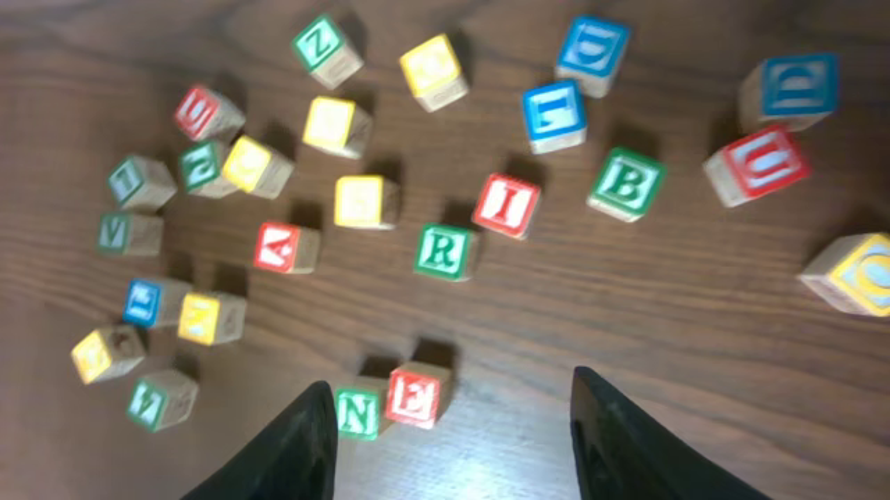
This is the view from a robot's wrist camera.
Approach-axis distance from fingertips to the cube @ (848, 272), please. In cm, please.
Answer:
11.8 centimetres
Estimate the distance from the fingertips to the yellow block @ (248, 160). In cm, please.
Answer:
26.9 centimetres
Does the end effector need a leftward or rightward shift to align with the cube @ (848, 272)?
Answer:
Right
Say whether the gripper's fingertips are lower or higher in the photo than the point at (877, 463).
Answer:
Higher
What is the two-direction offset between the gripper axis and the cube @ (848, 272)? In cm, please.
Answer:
19.4 centimetres right, then 2.8 centimetres down
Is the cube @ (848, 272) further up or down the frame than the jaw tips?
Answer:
Up
